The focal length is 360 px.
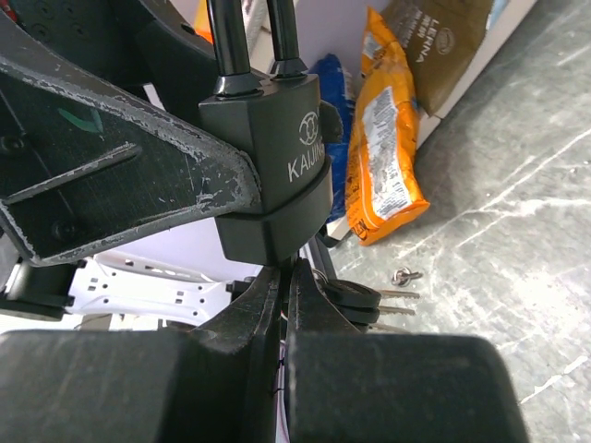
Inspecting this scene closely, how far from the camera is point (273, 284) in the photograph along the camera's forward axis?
10.9 cm

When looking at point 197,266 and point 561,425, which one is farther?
point 197,266

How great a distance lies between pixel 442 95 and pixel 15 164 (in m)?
0.38

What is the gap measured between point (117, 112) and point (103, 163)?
1.8 cm

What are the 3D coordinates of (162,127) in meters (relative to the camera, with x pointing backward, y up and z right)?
(-0.093, 0.024, -0.036)

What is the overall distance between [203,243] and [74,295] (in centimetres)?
40.1

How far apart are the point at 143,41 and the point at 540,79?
1.120ft

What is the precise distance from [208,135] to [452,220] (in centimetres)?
34.1

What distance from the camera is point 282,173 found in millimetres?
101

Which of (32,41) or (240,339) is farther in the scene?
(32,41)

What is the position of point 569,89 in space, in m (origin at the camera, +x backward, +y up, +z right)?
(-0.305, 0.110, 0.226)

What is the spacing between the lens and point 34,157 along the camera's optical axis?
0.12 metres

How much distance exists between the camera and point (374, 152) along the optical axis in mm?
436

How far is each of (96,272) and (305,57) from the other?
45.4 centimetres

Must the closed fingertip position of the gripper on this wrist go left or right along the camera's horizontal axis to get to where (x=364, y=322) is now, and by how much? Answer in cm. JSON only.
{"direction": "right", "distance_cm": 3.1}

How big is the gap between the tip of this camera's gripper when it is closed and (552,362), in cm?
23.5

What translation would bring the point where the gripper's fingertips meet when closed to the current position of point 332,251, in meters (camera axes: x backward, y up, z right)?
(-0.445, -0.034, 0.055)

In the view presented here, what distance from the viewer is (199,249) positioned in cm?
84.5

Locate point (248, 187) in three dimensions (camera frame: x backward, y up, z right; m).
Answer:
(-0.093, 0.008, -0.014)

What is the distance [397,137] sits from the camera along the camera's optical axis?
1.248 feet

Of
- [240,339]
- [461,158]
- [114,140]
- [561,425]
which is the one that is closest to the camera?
[240,339]

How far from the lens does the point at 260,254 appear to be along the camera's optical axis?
10.9cm

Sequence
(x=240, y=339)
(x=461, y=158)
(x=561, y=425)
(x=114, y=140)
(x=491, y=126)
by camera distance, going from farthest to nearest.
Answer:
(x=461, y=158)
(x=491, y=126)
(x=561, y=425)
(x=114, y=140)
(x=240, y=339)

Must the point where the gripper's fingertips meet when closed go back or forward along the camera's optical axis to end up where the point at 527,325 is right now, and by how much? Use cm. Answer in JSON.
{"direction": "forward", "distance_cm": 13.5}

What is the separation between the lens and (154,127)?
0.09 metres

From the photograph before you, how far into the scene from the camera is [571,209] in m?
0.28
